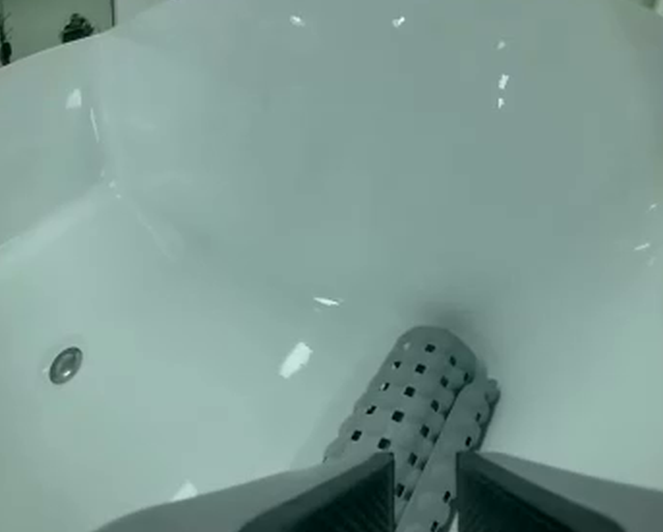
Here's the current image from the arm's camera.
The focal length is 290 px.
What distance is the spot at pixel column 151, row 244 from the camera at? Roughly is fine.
631 mm from the camera.
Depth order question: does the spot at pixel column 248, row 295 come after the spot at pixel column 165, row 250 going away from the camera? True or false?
False.
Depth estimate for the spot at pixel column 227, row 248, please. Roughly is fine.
587 mm or so.
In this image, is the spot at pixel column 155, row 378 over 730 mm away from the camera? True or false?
False.
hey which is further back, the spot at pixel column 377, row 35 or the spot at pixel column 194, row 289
The more distant is the spot at pixel column 194, row 289.
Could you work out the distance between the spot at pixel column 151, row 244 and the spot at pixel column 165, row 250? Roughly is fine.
About 50 mm.
